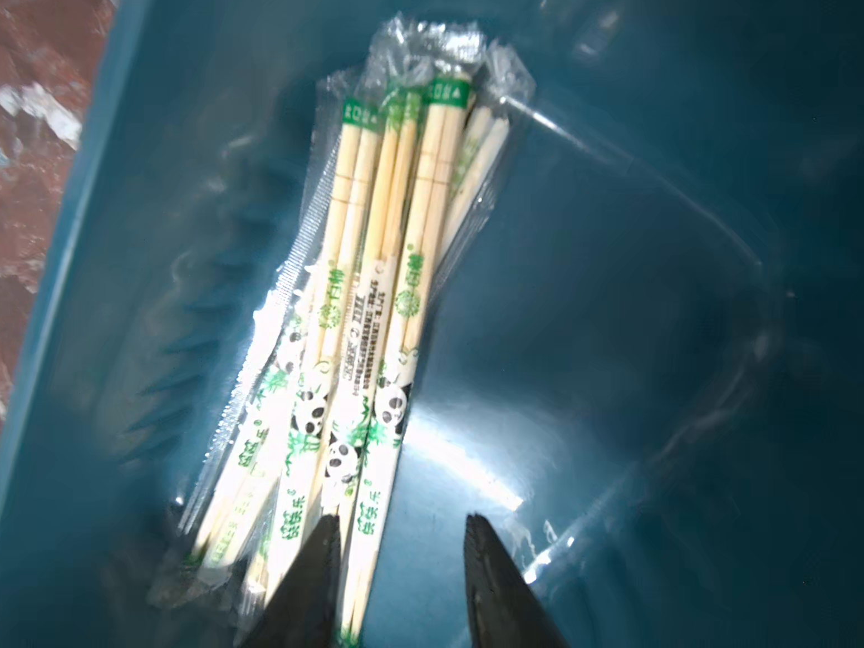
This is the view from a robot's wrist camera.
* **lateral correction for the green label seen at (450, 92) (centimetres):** right 1.2
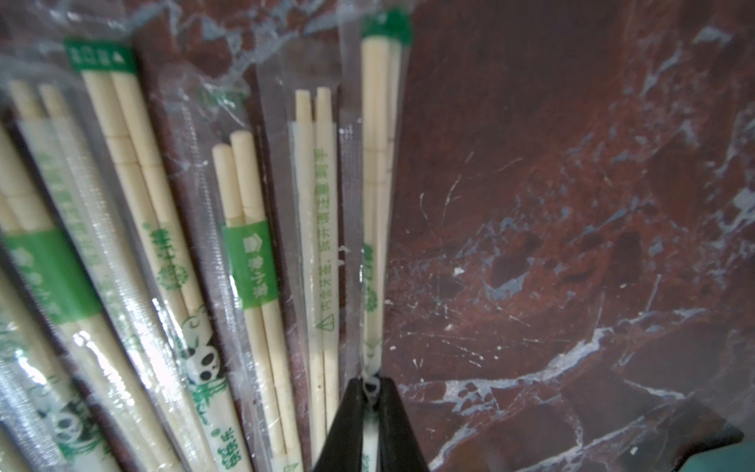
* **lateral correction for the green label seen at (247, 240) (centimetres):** left 3.8
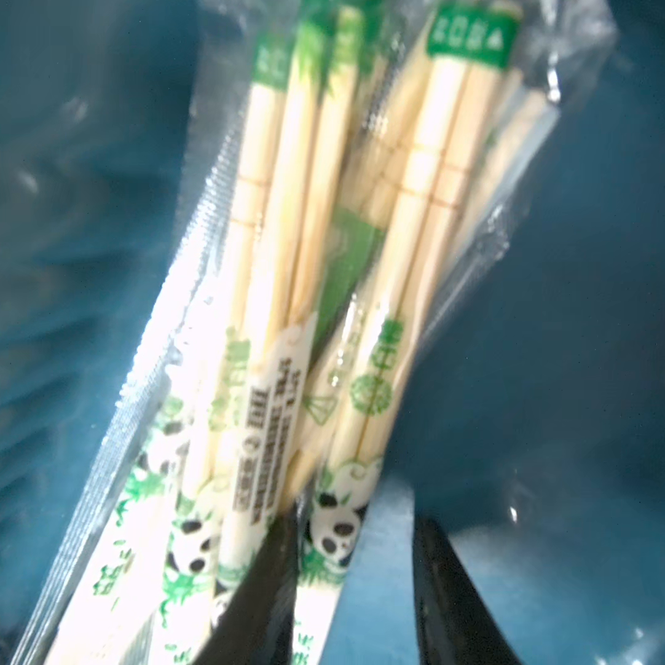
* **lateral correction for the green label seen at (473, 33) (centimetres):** right 1.6
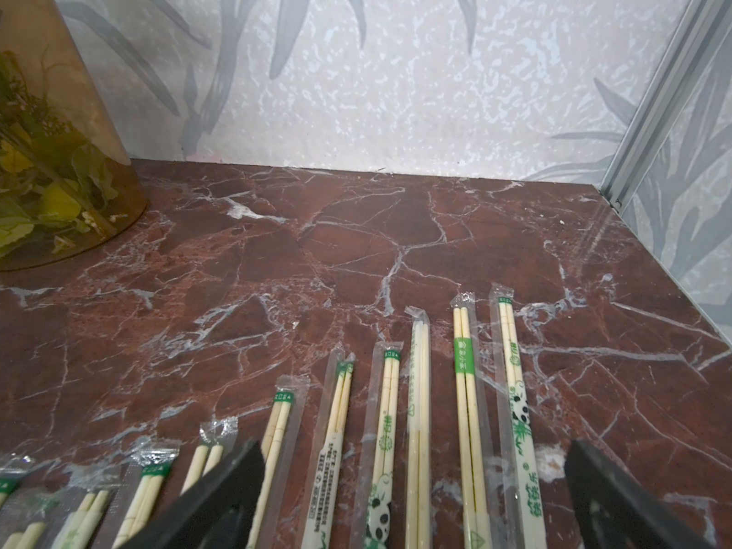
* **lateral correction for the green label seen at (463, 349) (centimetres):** right 3.5
